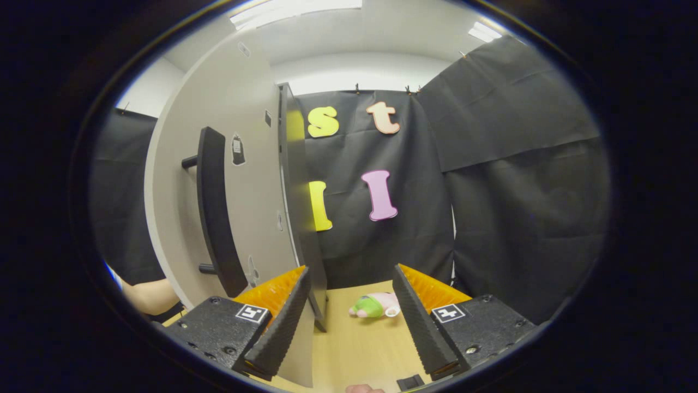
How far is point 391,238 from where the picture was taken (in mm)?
972

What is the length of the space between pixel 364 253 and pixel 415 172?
2.035 feet

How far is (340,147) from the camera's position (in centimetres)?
100.6

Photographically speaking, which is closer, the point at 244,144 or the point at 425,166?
the point at 244,144

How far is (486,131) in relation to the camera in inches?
22.87

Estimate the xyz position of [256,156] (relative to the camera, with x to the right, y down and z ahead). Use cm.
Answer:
(-16.7, -8.7, 26.7)

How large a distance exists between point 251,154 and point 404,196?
878mm

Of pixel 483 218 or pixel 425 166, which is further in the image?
pixel 425 166

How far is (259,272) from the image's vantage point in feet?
0.692

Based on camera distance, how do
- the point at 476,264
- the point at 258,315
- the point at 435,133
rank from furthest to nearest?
the point at 435,133 → the point at 476,264 → the point at 258,315

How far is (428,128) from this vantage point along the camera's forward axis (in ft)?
3.178

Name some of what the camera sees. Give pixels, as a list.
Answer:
- open cabinet door (240, 180)

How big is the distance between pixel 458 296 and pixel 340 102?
4.101 ft

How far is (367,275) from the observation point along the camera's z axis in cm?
97.1

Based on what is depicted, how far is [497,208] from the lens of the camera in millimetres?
632

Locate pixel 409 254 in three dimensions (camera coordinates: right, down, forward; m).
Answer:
(0.355, 0.371, 0.972)

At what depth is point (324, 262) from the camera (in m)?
0.950

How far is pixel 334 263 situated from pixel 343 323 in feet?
1.489
